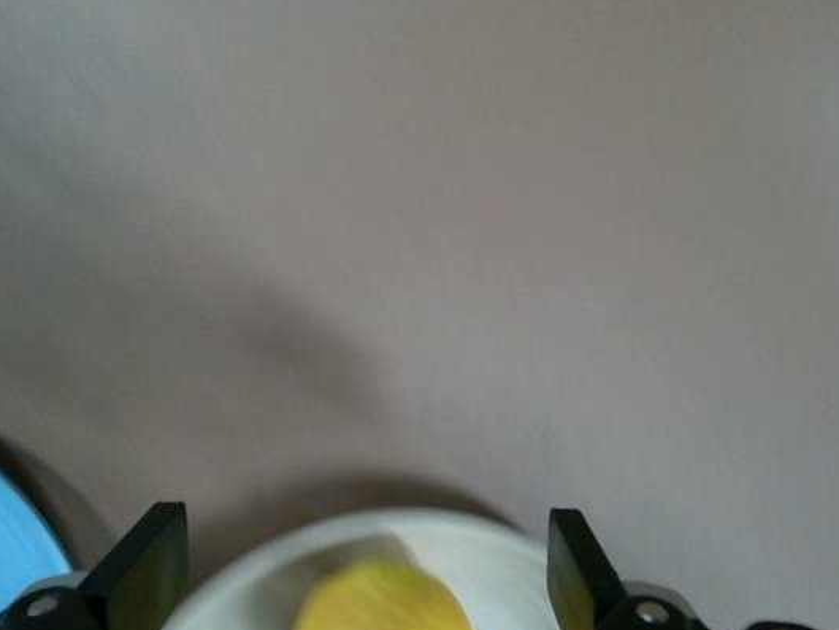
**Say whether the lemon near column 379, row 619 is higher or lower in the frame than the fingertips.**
Lower.

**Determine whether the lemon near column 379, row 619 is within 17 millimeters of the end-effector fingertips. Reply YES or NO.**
NO.

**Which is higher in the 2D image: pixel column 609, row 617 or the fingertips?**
The fingertips.

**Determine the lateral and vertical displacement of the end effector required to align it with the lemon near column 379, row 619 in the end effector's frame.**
Right: 2 millimeters, then down: 31 millimeters.

